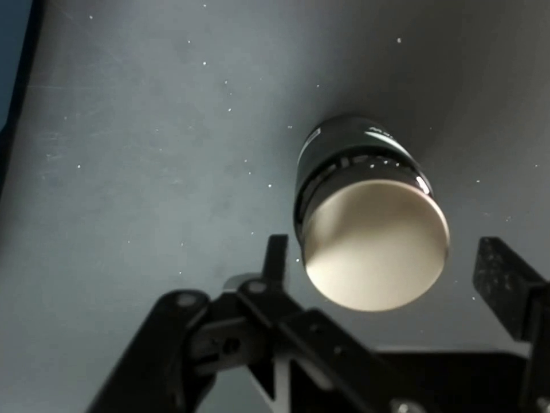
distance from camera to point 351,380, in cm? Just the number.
7.6
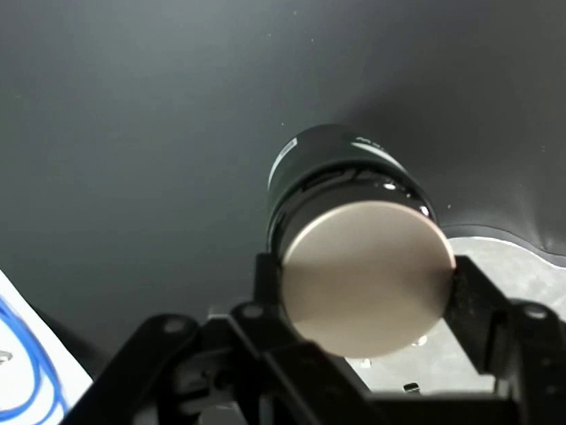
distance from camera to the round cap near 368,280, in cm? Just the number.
15.8
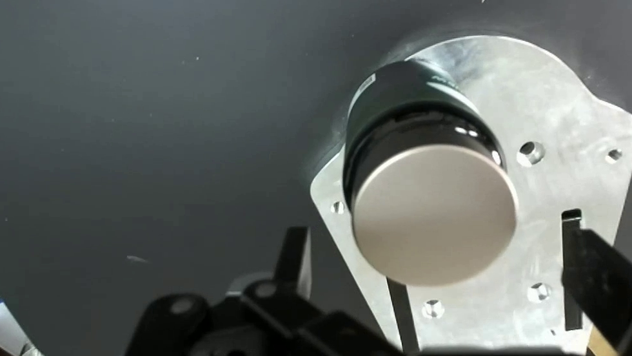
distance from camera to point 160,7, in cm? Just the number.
26.7
